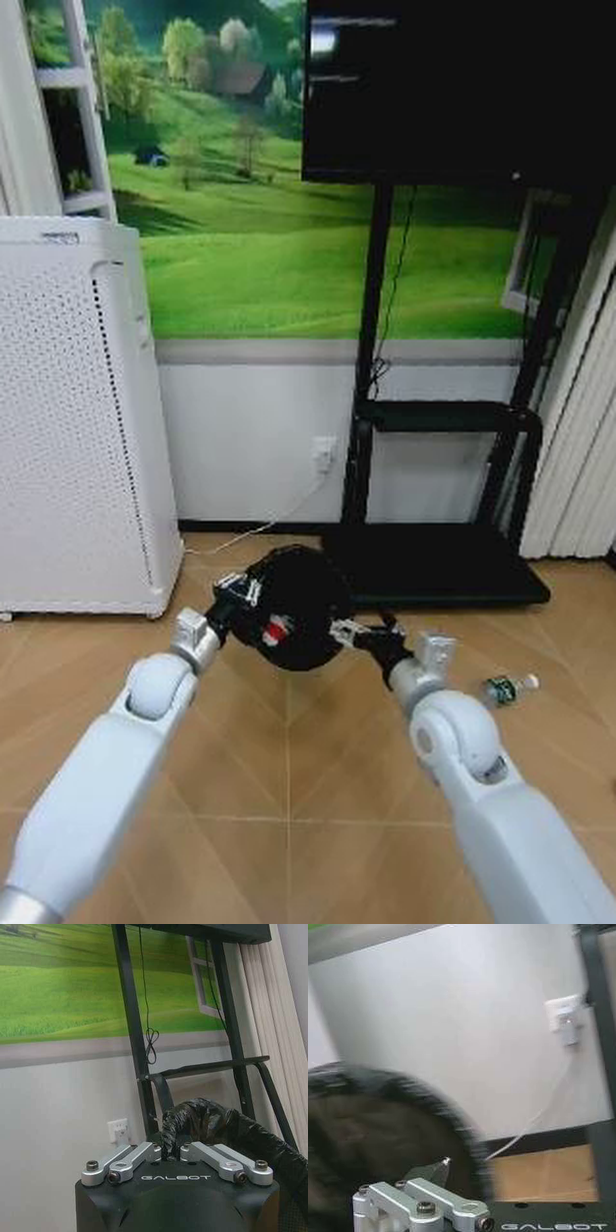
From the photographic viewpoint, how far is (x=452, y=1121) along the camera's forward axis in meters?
0.30

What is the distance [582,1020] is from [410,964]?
0.49 m

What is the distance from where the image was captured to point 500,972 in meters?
1.01

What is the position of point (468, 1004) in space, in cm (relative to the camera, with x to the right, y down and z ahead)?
(1.9, -20.3, 106.9)

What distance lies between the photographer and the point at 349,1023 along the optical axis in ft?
3.90

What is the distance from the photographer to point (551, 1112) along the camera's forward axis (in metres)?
1.10

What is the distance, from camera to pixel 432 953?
1.05 meters

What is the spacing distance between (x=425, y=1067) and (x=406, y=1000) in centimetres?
20.0

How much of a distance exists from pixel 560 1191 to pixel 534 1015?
1.523 ft

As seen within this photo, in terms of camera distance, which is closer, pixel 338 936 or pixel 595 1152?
pixel 595 1152

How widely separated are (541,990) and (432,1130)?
0.77 meters

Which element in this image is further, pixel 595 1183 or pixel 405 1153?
pixel 595 1183

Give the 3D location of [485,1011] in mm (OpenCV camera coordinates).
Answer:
(67, -184, 1061)

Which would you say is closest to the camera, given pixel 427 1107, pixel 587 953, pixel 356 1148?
pixel 427 1107

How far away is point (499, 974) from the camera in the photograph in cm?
101.8

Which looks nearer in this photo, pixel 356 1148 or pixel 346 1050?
pixel 356 1148

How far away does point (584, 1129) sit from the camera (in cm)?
107.9

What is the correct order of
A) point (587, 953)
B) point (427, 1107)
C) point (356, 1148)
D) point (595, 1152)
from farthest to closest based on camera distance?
point (595, 1152) > point (587, 953) > point (356, 1148) > point (427, 1107)

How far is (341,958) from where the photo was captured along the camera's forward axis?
3.715 feet

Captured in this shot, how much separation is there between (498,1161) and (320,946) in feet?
2.61

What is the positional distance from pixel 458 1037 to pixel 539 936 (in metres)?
0.35

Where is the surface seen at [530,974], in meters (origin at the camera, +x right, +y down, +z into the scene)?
(0.181, -0.272, 0.994)

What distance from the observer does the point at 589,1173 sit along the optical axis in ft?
3.12
